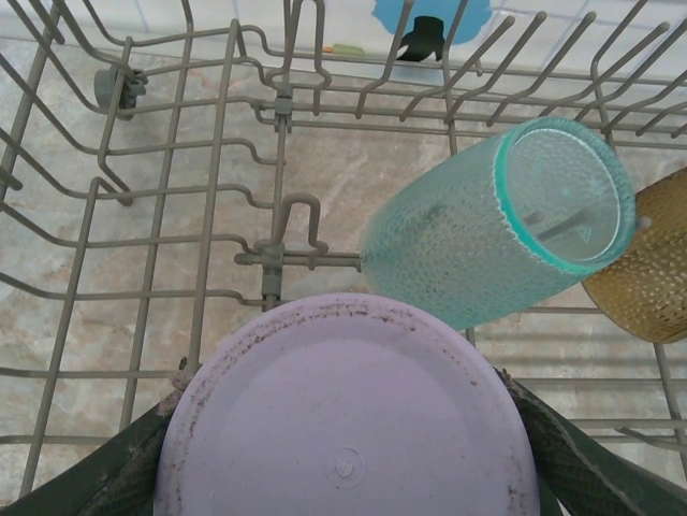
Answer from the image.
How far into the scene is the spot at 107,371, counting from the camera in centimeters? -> 23.3 cm
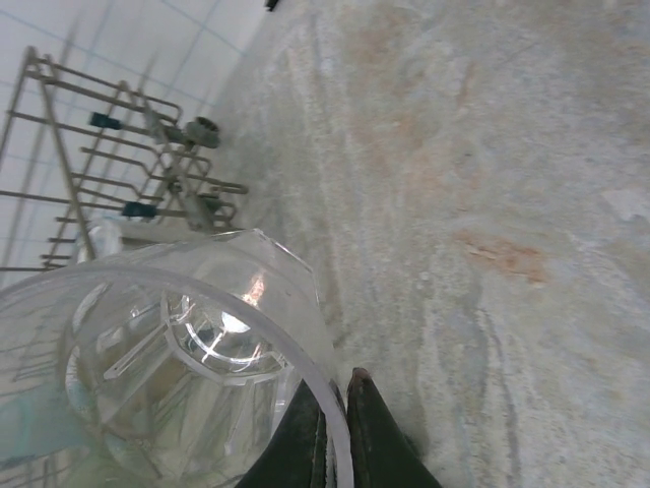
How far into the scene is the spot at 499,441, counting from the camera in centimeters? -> 21.7 cm
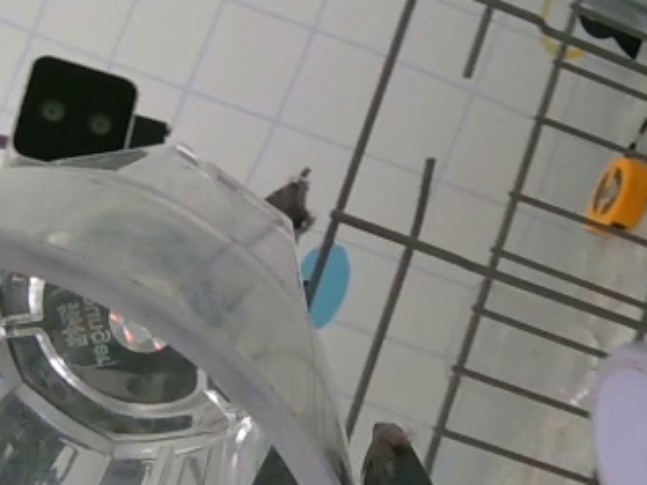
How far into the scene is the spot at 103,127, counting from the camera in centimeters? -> 30.9 cm
